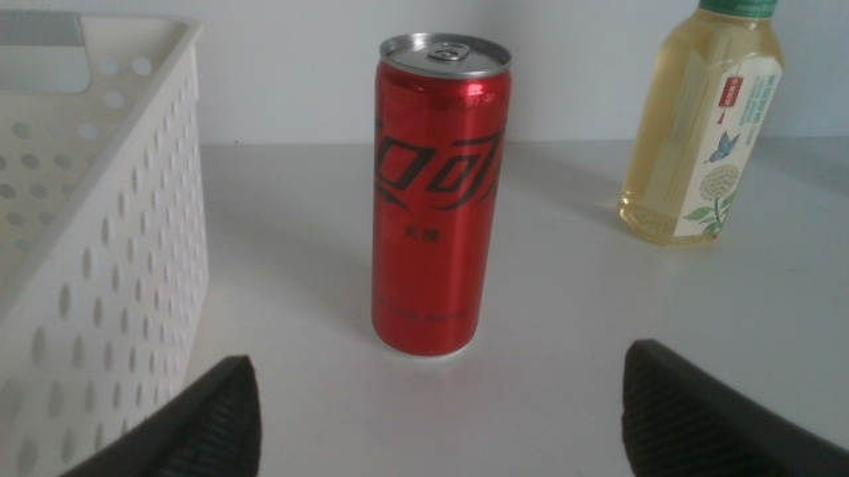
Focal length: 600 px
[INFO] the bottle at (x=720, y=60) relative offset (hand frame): 172 millimeters to the right; 43 millimeters up; 271 millimeters forward
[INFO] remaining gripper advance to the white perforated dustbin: 52 millimeters
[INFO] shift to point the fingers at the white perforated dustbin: 93 millimeters to the left; 3 millimeters up
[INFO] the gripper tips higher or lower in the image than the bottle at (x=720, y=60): lower
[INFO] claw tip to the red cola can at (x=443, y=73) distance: 137 millimeters
